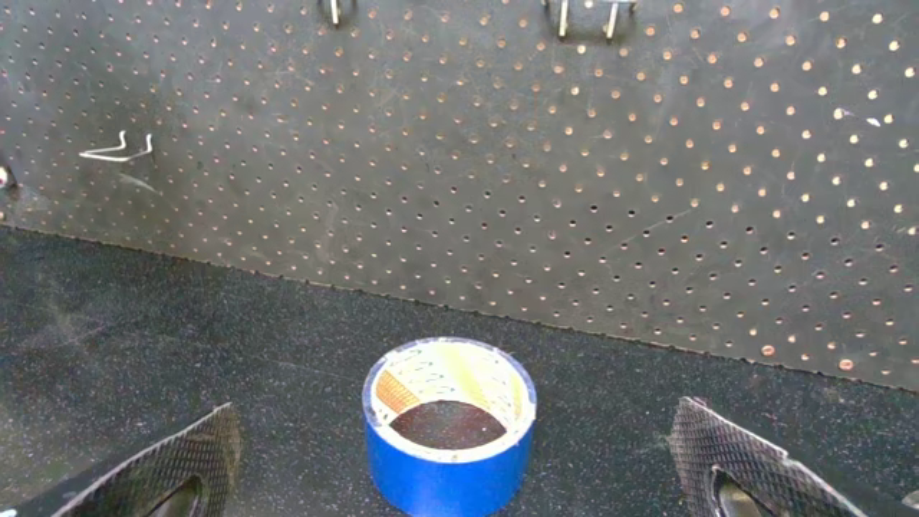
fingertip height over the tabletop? approx. 6.3 inches
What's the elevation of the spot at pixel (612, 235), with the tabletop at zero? approx. 3.4 inches
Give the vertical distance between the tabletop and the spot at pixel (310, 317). approx. 0.0 inches
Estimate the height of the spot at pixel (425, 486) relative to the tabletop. approx. 1.2 inches
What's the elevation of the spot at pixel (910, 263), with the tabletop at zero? approx. 3.8 inches
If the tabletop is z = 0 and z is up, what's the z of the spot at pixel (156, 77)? approx. 6.5 inches
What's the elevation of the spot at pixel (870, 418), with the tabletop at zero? approx. 0.0 inches
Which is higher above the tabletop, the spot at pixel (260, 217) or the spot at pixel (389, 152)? the spot at pixel (389, 152)
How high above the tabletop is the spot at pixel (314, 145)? approx. 4.9 inches
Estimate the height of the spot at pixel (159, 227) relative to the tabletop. approx. 1.1 inches
